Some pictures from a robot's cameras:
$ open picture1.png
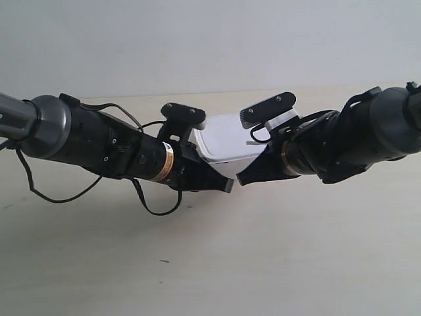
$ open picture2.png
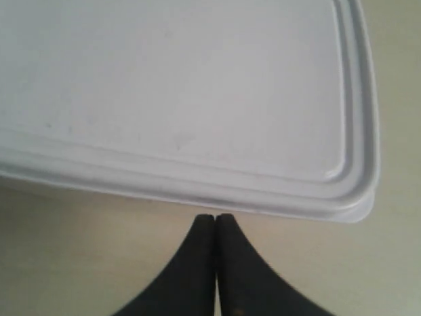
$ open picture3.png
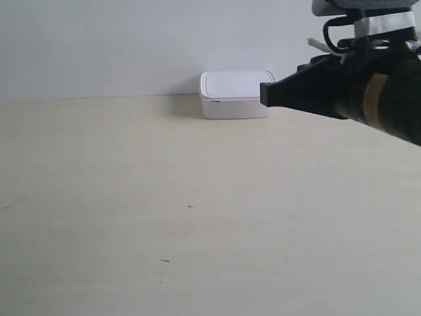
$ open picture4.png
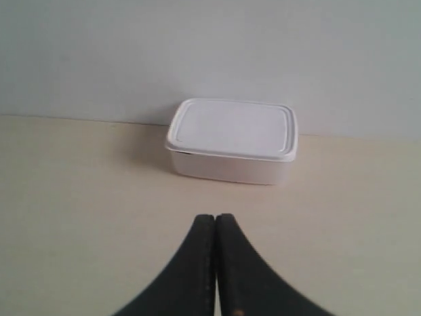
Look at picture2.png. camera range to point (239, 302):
0.067 m
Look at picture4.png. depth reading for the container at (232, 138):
0.494 m
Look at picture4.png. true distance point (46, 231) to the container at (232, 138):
0.289 m
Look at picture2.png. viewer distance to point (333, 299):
0.182 m
